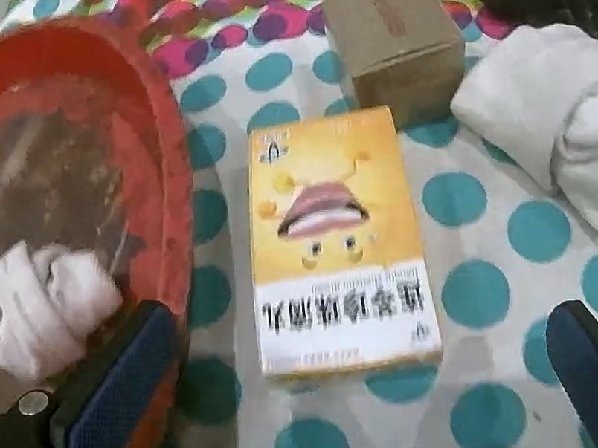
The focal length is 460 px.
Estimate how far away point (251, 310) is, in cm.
15.5
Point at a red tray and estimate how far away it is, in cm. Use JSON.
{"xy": [164, 131], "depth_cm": 15.2}
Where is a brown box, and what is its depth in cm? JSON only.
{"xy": [394, 46], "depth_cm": 15.8}
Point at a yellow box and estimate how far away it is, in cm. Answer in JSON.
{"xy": [338, 258], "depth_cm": 13.1}
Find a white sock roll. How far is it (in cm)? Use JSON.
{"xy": [41, 313], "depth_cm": 12.6}
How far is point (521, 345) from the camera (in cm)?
14.0
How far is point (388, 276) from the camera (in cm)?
12.7
